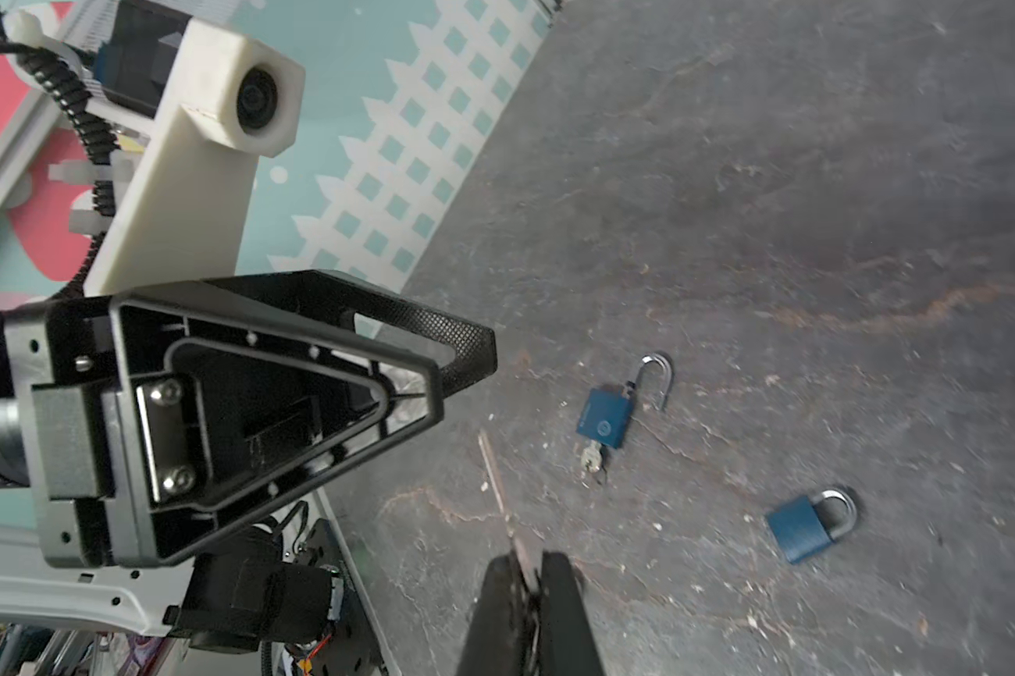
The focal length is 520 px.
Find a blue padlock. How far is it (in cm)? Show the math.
Pixel: (801, 534)
Edge pixels: (776, 540), (854, 501)
Size in the image = sqrt((854 - 776)^2 + (540 - 501)^2) = 87 px
Real size: about 4.4 cm
Depth = focal length * real size / size in the image = 520 * 4.4 / 87 = 26.3 cm
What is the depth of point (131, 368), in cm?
12.7
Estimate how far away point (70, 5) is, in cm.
54.8
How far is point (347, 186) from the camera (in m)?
0.745
